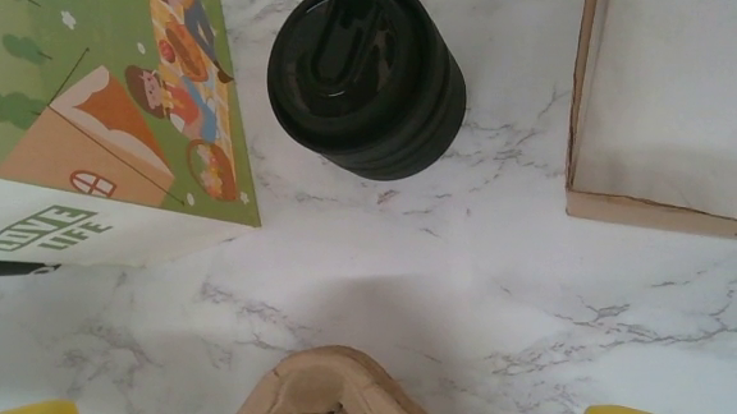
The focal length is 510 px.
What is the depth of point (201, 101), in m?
0.321
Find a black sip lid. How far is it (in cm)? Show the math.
Location: (366, 82)
Endpoints: (288, 132), (440, 35)
Span in the image = sqrt((440 - 288)^2 + (132 - 35)^2) = 180 px
Real span: about 8.6 cm
Depth = focal length * real span / span in the image = 510 * 8.6 / 180 = 24.4 cm
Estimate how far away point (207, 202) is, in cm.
29.5
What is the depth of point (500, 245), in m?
0.267
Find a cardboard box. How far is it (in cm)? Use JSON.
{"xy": [655, 70], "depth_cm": 22.4}
